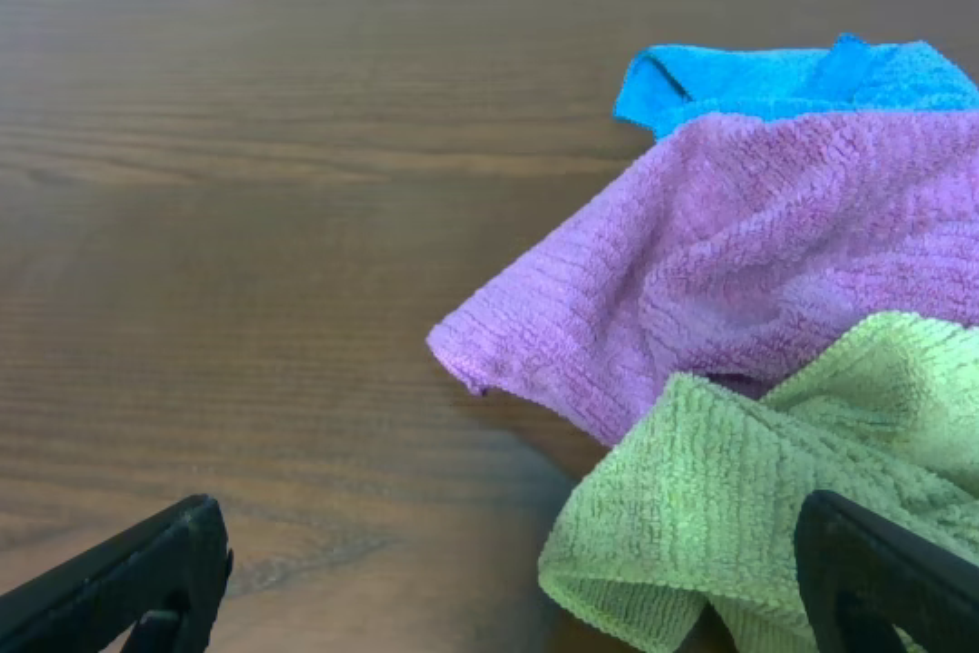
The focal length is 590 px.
Distance from the fingertips to the blue cloth at (686, 82): 27.6 cm.
Lining my fingers up with the lime-green cloth at (929, 419) takes a sideways move of 11.7 cm right.
